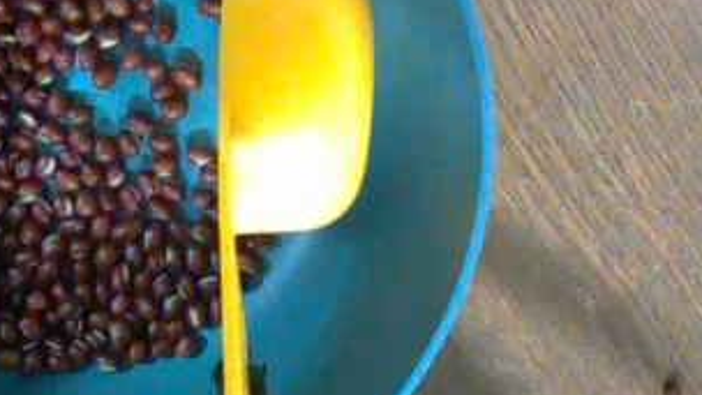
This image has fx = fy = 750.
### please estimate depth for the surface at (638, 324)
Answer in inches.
11.3 in from the camera.

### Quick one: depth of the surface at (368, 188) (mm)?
Looks like 196 mm.

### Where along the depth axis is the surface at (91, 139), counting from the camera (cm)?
Its depth is about 19.6 cm.

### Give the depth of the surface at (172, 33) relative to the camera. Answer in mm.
The camera is 199 mm from the surface at (172, 33).

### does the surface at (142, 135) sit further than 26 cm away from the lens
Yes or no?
no

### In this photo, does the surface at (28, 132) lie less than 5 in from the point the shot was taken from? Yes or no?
no

